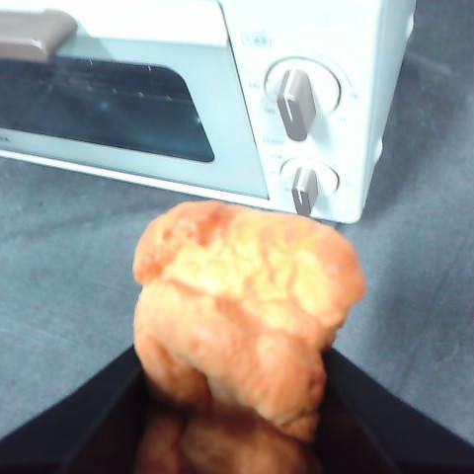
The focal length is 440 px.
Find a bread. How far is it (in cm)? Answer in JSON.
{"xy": [245, 297], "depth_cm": 9.0}
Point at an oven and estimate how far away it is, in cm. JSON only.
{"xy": [201, 129], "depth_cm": 28.2}
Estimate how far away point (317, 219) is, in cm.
34.7
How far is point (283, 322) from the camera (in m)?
0.088
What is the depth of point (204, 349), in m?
0.084
